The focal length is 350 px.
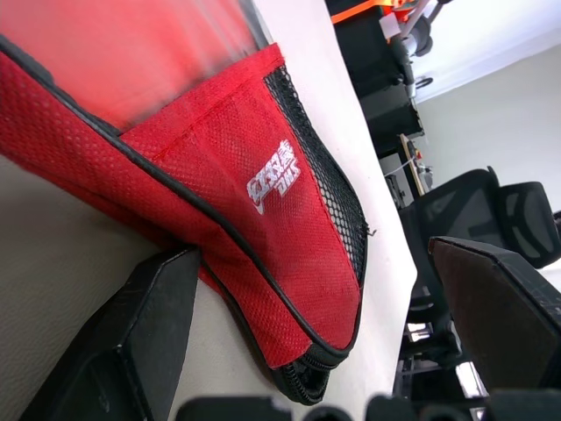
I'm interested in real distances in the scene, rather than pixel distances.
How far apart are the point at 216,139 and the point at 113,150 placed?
0.127 ft

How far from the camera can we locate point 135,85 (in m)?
0.092

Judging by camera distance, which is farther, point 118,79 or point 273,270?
point 273,270

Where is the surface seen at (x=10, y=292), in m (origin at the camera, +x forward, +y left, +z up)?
(0.066, 0.053, -0.016)

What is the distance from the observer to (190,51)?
121 millimetres

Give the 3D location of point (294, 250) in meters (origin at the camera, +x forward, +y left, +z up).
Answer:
(0.136, -0.006, -0.015)

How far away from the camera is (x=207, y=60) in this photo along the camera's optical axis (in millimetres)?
131

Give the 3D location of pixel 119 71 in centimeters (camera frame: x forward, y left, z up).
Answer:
(8.8, 4.1, 3.6)

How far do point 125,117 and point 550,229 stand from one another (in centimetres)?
122.8

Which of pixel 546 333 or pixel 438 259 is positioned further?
pixel 438 259

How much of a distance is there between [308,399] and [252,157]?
9.4 centimetres

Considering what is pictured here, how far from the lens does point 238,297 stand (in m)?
0.112

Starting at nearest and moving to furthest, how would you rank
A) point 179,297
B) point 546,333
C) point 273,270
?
point 546,333 < point 179,297 < point 273,270

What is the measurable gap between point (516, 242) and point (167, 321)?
1.191 meters

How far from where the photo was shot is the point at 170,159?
0.275 ft

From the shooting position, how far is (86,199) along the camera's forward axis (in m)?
0.079

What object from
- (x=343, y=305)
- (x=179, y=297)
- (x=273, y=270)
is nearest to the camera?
(x=179, y=297)

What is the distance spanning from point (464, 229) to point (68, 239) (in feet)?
3.676

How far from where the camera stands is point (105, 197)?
3.13 inches

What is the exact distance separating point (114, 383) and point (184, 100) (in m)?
0.072

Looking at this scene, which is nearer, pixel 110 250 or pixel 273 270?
pixel 110 250

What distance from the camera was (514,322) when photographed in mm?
66

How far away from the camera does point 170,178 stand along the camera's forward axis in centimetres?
8.1
